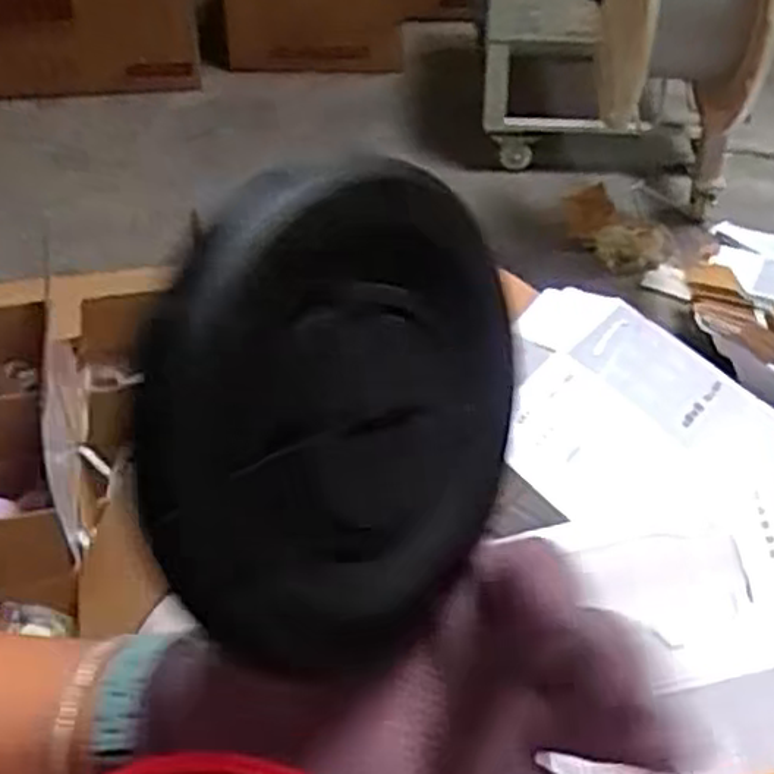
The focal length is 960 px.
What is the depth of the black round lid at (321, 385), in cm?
24.9
